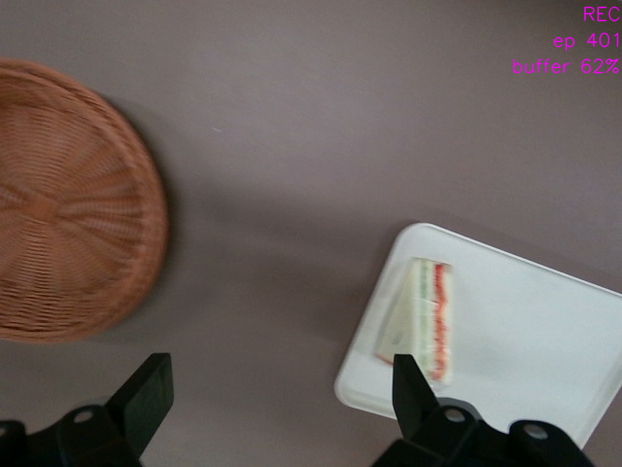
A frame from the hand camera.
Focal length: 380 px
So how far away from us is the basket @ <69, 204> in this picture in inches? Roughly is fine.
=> 17
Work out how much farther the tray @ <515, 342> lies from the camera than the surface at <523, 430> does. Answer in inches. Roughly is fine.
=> 16
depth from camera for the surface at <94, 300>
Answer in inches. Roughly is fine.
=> 17
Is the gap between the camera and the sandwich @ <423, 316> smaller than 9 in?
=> No
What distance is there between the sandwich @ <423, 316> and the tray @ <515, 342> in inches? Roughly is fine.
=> 7
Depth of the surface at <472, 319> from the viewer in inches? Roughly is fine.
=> 19
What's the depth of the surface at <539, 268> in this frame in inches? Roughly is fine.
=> 19
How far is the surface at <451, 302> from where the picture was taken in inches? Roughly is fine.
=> 19
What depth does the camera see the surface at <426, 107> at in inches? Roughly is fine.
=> 17
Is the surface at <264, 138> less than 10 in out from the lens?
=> No
